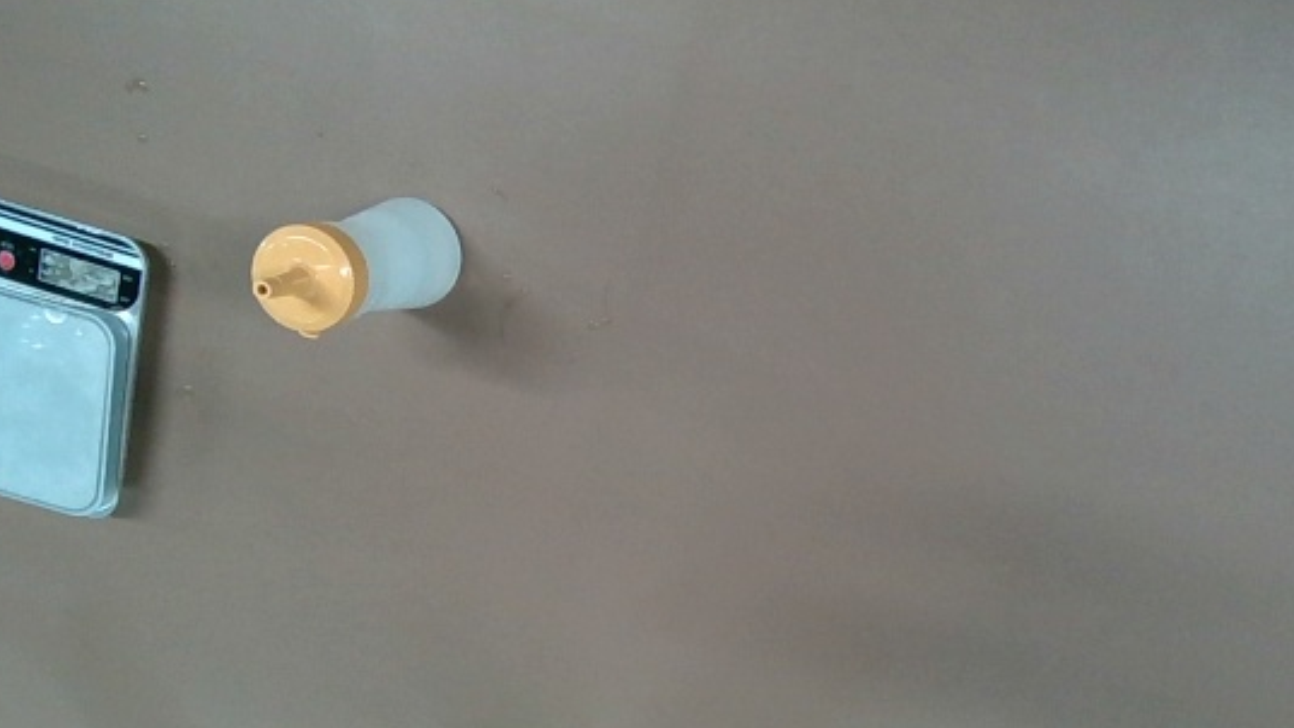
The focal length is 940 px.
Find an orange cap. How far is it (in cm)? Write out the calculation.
Location: (307, 266)
Edges: (254, 280), (367, 280)
Apparent span = 367 − 254 = 113 px
Physical span ≈ 5.2 cm
Depth = focal length × physical span ÷ apparent span = 940 × 5.2 ÷ 113 = 43.3 cm
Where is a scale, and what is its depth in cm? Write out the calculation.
Location: (27, 297)
Edges: (0, 492), (40, 213)
Apparent span = √((40 − 0)² + (492 − 213)²) = 282 px
Physical span ≈ 19.5 cm
Depth = focal length × physical span ÷ apparent span = 940 × 19.5 ÷ 282 = 65.0 cm
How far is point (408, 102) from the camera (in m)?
0.59
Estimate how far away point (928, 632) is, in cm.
65.3
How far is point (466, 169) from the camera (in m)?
0.59
